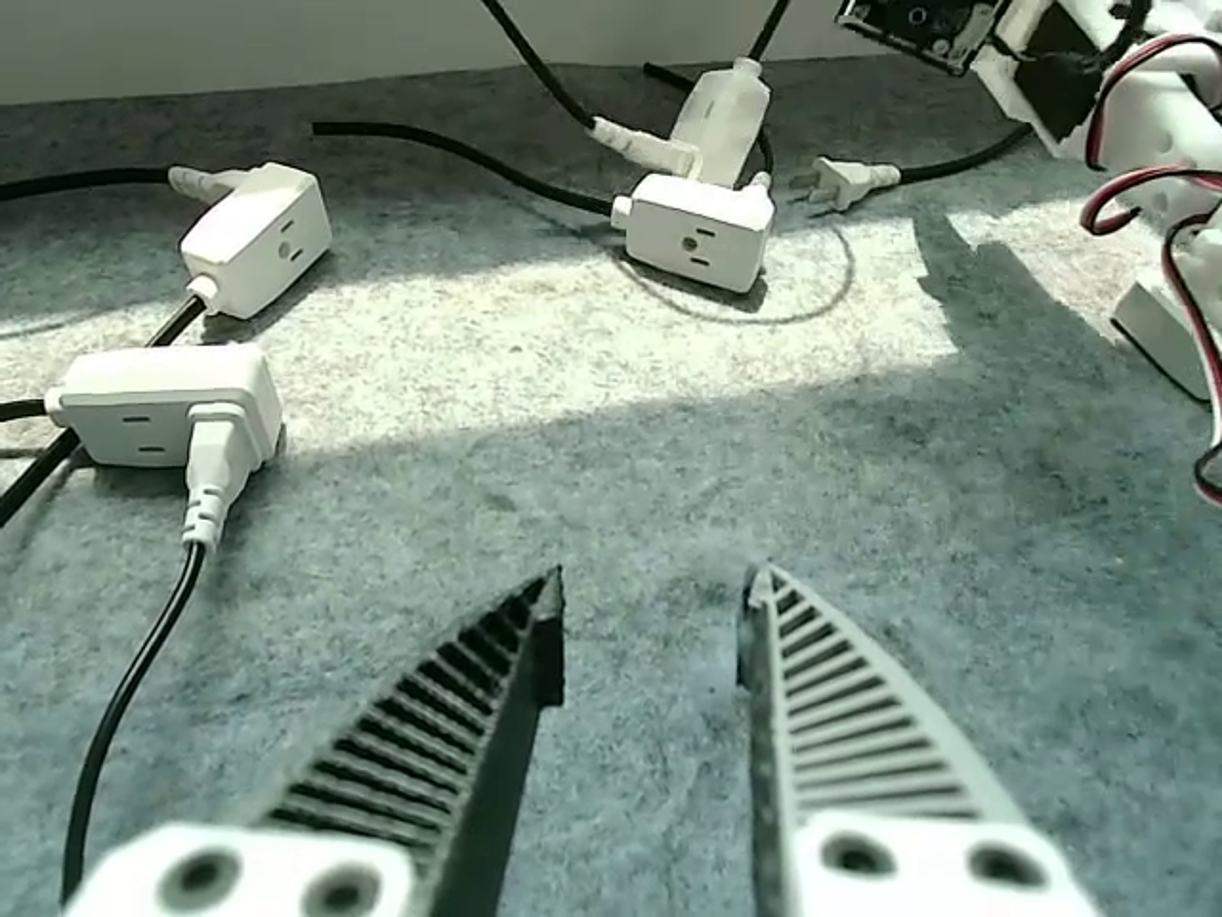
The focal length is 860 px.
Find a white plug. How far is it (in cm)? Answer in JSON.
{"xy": [697, 230], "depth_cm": 30.4}
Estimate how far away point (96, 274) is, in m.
0.291
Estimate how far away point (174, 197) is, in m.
0.323
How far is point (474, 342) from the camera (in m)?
0.288
